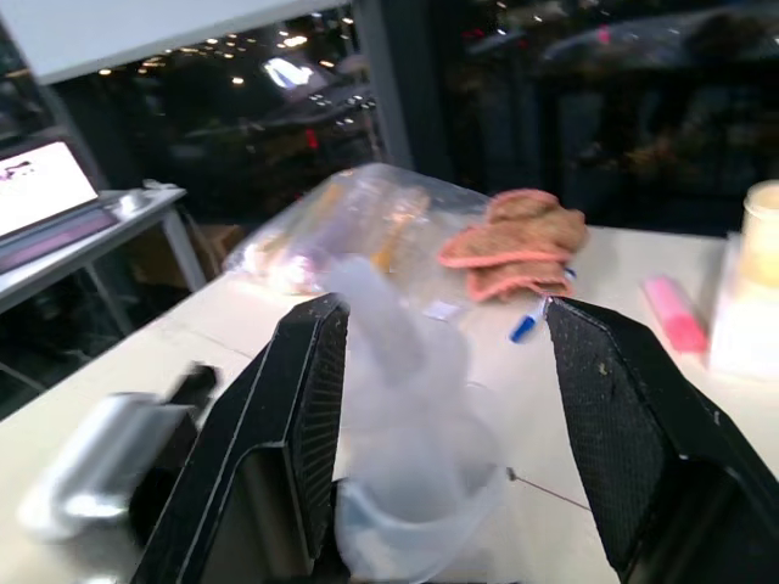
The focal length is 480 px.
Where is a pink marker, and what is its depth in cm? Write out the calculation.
Position in the image: (674, 310)
Edges: (660, 324), (693, 308)
Size in the image = sqrt((693 - 660)^2 + (324 - 308)^2) = 37 px
Real size ≈ 3.5 cm
Distance from the camera = focal length * real size / size in the image = 480 * 3.5 / 37 = 45.4 cm
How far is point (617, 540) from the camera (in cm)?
7.0
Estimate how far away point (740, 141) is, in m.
0.886
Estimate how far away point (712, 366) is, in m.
0.399
